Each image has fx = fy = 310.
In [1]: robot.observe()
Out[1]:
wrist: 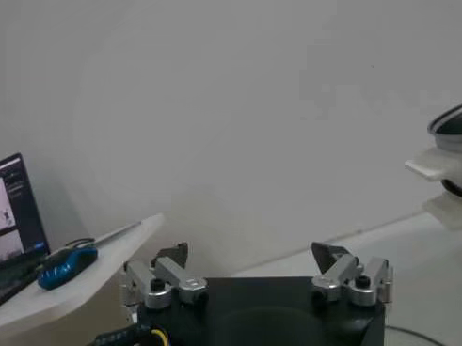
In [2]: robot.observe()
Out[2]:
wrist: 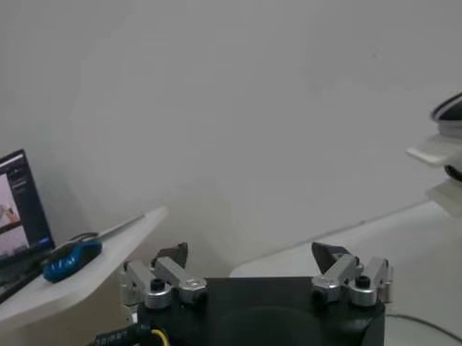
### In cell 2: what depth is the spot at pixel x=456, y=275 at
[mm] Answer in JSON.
{"estimate_mm": 412}

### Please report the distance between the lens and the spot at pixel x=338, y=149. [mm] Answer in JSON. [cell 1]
{"estimate_mm": 653}

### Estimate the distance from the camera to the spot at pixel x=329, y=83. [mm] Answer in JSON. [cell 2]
{"estimate_mm": 630}

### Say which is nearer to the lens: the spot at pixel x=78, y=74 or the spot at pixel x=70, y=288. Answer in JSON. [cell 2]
{"estimate": "spot at pixel x=70, y=288"}

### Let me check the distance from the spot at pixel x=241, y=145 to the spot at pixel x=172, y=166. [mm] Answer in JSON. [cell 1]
{"estimate_mm": 169}

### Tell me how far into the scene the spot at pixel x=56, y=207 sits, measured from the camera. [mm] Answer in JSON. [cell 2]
{"estimate_mm": 809}

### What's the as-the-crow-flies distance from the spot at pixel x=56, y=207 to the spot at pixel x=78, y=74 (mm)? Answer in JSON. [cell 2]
{"estimate_mm": 347}

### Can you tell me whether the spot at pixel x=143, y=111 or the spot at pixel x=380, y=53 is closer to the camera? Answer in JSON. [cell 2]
{"estimate": "spot at pixel x=380, y=53"}

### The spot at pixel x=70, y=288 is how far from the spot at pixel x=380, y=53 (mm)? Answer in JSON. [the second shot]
{"estimate_mm": 657}

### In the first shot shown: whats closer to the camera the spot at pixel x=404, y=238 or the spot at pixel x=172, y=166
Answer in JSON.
{"estimate": "spot at pixel x=404, y=238"}

